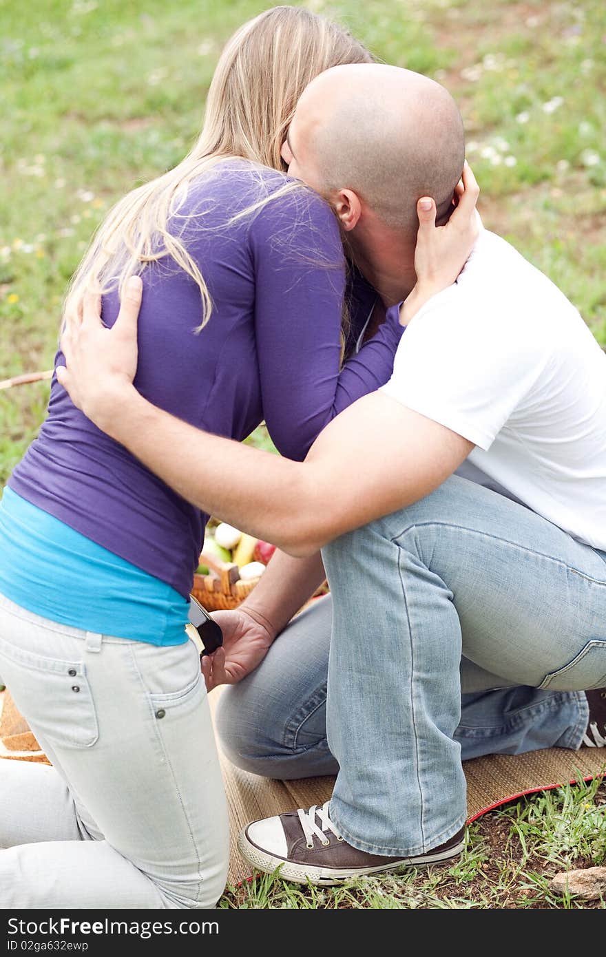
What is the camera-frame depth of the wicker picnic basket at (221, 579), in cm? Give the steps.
Edge pixels: (199, 558), (256, 582)
Real size parallel to the image plane ≈ 16.8 cm
Size in pixels = √((256 − 199)² + (582 − 558)²) = 62 px
Focal length ≈ 1020 px
Distance from the camera = focal length × real size ÷ size in pixels = 1020 × 16.8 ÷ 62 = 276.4 cm
